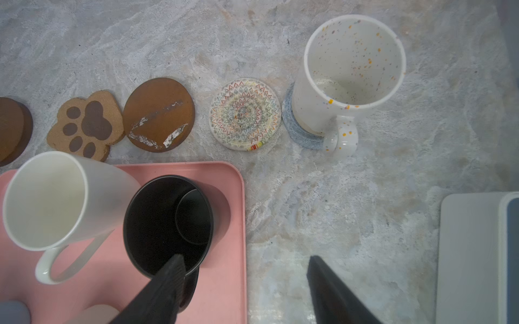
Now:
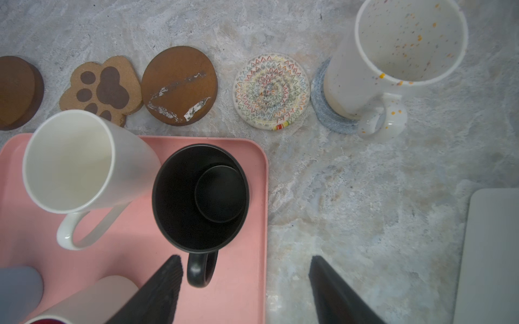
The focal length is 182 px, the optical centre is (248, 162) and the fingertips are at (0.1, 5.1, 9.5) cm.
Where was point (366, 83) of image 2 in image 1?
[320, 107]
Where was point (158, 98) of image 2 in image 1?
[139, 128]
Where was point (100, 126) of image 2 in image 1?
[75, 165]
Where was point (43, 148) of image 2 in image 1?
[21, 190]
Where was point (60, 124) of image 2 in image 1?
[36, 167]
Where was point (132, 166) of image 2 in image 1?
[109, 197]
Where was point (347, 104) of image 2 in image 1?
[311, 124]
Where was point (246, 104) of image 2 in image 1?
[222, 128]
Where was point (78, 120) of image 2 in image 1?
[54, 161]
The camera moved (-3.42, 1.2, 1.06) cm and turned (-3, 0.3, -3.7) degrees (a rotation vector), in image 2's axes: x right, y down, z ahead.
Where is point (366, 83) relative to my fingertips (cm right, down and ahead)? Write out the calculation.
Same point in image 1: (320, 107)
Lens distortion: small
Without the rotation = (320, 107) rotated by (3, -0.3, 3.7) degrees = (324, 101)
Parallax in x = 324 - 366 = -42 px
Pixels from centre = 324 - 248 = 76 px
Depth = (focal length * move right - pixels from centre * move ahead) / parallax = (182 * (-3.42) - 76 * 1.06) / (-42) = (-622.44 - 80.56) / (-42) = -703 / (-42) = 16.7 cm
Right of the camera: about 10.9 cm
Down from the camera: about -6.8 cm
From the fingertips = (right, down, depth) - fingertips = (10.9, -6.8, 16.7) - (0.1, 5.1, 9.5) = (10.8, -11.9, 7.2) cm
Would closing now pinch that exact spot? no
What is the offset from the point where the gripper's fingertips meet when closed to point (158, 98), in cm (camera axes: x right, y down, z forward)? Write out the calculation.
Same point in image 1: (139, 128)
Lens distortion: small
Without the rotation = (139, 128) rotated by (3, -0.3, 3.7) degrees = (139, 111)
Parallax in x = 139 - 158 = -19 px
Pixels from centre = 139 - 248 = -109 px
Depth = (focal length * move right - pixels from centre * move ahead) / parallax = (182 * (-3.42) - (-109) * 1.06) / (-19) = (-622.44 - (-115.54)) / (-19) = -506.9 / (-19) = 26.7 cm
Right of the camera: about -13.0 cm
Down from the camera: about -8.6 cm
From the fingertips = (right, down, depth) - fingertips = (-13.0, -8.6, 26.7) - (0.1, 5.1, 9.5) = (-13.1, -13.7, 17.2) cm
Would closing now pinch that exact spot? no
